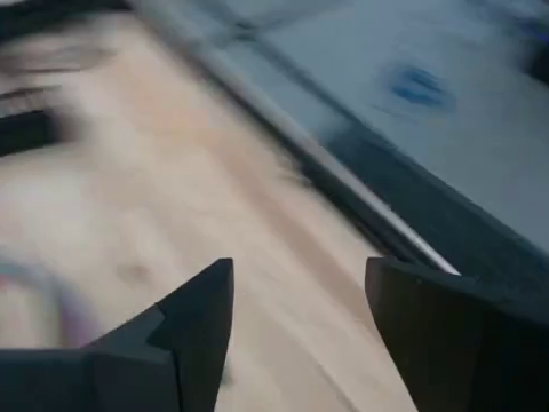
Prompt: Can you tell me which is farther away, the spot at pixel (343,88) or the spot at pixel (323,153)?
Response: the spot at pixel (343,88)

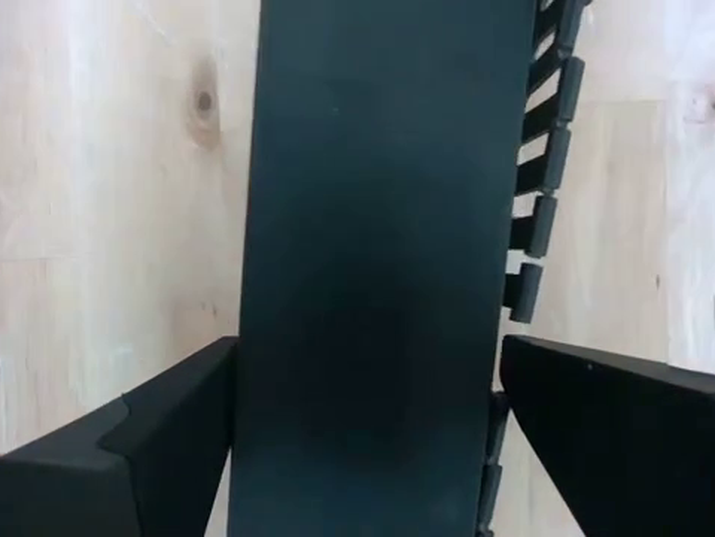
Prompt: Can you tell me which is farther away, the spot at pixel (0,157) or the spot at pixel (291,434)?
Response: the spot at pixel (0,157)

